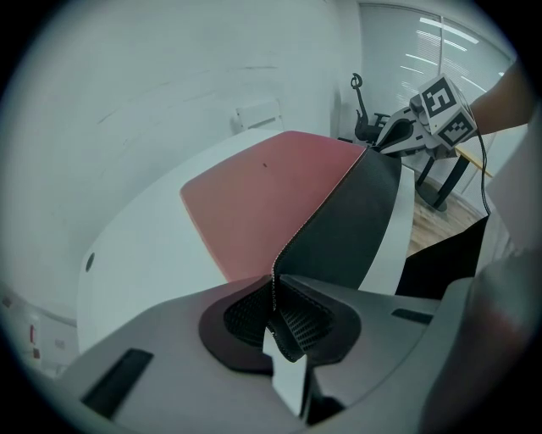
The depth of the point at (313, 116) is 108.6 cm.
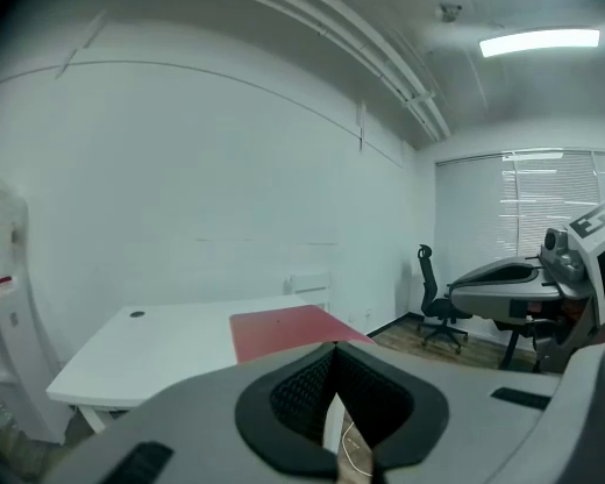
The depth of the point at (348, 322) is 148.4 cm.
